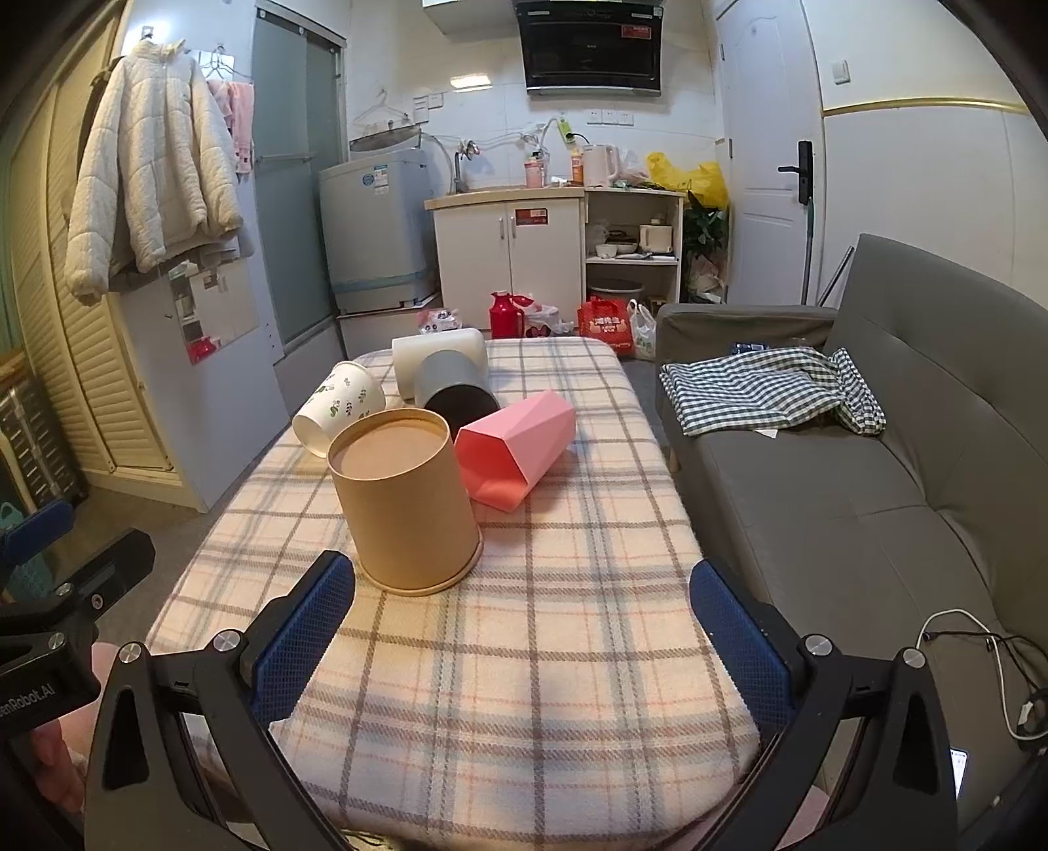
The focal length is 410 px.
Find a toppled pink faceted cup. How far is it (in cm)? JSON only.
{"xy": [515, 451], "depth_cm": 26.4}
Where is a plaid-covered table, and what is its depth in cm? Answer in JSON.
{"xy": [524, 642], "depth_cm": 20.1}
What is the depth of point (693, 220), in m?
1.685
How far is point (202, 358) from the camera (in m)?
1.007
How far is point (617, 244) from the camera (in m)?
1.885
